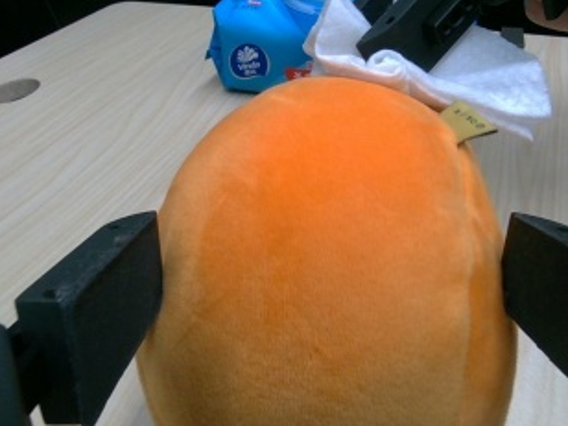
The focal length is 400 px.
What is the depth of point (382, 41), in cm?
12.2
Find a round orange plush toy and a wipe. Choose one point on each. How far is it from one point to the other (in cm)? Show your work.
Round orange plush toy: pixel (334, 323), depth ≈ 7.0 cm
Wipe: pixel (489, 74), depth ≈ 13.2 cm
Offset across the image ≈ 8.6 cm
Depth offset = 13.2 - 7.0 = 6.2 cm
Straight-line distance = √(offset across the image² + depth offset²) = √(8.6² + 6.2²) = 10.6 cm
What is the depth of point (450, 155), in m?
0.087
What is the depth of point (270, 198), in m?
0.081
